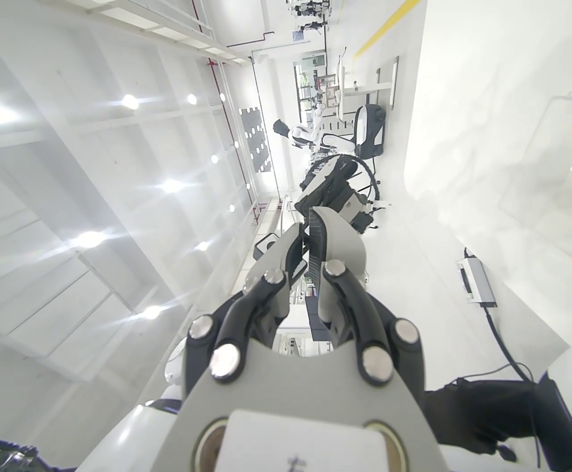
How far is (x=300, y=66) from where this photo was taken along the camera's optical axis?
216.49 inches

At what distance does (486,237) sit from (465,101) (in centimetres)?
18.7

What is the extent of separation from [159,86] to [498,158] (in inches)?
235.00

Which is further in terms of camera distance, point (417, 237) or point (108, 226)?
point (108, 226)

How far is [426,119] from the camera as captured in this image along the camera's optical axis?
379 millimetres

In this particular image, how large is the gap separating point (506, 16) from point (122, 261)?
5.109m

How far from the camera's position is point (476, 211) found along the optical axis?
267 mm

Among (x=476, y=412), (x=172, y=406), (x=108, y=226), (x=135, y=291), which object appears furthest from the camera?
(x=135, y=291)

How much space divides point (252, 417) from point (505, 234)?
302 millimetres

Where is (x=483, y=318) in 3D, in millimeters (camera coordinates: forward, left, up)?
(1132, -1024, -555)

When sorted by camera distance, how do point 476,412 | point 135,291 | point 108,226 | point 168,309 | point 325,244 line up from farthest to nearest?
point 168,309, point 135,291, point 108,226, point 476,412, point 325,244

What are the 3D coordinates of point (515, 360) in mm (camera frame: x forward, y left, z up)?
(935, -1003, -657)

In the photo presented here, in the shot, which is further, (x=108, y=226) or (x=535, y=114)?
(x=108, y=226)

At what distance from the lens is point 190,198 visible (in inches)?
187.26

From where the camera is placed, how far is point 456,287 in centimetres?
135.6

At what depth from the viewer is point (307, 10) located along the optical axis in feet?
16.409

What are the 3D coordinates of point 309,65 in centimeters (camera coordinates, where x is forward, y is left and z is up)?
(545.5, -15.7, 425.6)

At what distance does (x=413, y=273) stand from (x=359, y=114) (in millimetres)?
2206

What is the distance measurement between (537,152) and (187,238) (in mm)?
5420

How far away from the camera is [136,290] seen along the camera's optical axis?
12.650 ft

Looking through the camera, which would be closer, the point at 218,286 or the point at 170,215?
the point at 170,215

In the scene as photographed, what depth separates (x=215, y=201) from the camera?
5423mm

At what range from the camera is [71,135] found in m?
3.081
